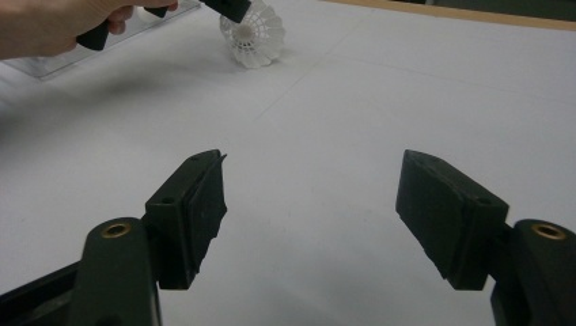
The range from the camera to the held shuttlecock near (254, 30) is 0.288 m.
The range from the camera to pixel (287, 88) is 0.266 m.
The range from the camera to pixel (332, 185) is 0.185 m.
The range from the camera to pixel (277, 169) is 0.198 m.
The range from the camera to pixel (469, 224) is 0.072 m.
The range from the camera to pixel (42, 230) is 0.177 m.
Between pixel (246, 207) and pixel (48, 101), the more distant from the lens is pixel (48, 101).
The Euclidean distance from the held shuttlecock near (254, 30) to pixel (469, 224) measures 0.270 m.
